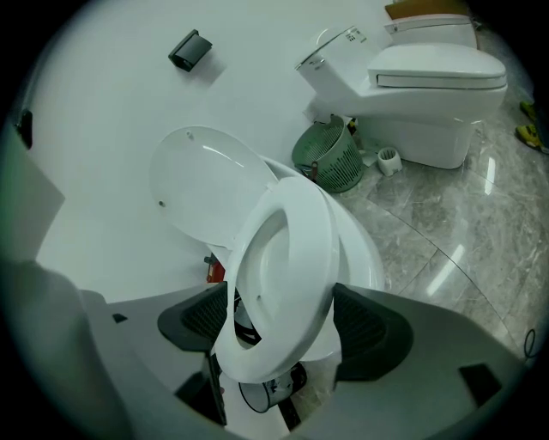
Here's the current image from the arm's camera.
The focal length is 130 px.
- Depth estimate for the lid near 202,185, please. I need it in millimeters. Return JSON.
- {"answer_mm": 385}
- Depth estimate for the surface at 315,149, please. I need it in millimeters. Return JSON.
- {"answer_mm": 792}
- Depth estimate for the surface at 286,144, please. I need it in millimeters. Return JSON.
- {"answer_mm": 726}
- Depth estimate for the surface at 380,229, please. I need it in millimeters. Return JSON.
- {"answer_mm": 496}
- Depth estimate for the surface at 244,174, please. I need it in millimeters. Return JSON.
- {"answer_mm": 389}
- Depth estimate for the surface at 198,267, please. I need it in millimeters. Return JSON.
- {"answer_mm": 865}
